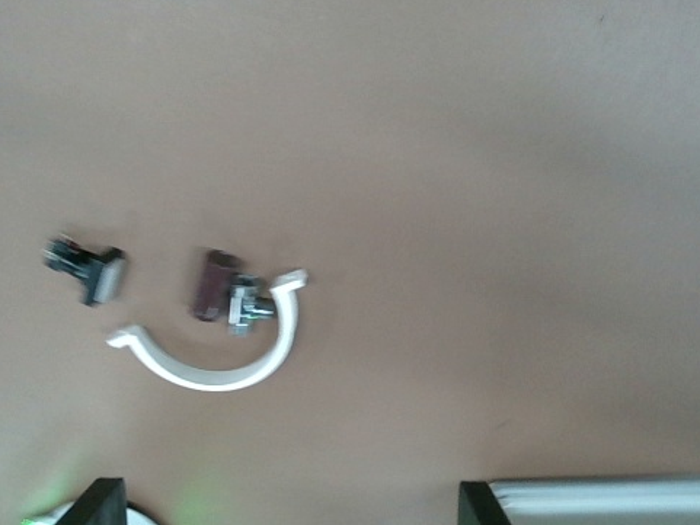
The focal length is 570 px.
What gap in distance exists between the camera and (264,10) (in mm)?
429

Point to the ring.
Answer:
(216,383)

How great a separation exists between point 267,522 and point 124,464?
182 millimetres

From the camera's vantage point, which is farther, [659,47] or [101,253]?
[101,253]

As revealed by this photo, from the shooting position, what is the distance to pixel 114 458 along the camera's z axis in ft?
2.017

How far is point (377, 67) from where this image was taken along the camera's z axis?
1.460 ft

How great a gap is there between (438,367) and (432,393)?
3.3cm

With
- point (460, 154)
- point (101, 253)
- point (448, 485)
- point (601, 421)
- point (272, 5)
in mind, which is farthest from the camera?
point (448, 485)

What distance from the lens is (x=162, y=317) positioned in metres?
0.538

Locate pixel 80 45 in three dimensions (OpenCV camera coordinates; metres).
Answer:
(-0.210, -0.169, 0.439)

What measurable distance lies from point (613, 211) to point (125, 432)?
1.753ft

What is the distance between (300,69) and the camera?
446 millimetres

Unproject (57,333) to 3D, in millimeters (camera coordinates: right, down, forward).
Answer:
(-292, 71, 546)

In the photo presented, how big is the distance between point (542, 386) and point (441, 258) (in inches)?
7.02

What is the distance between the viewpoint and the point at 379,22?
1.418ft

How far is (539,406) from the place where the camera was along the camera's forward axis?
1.895ft

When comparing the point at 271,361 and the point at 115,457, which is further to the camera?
the point at 115,457

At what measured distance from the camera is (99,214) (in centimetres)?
49.5
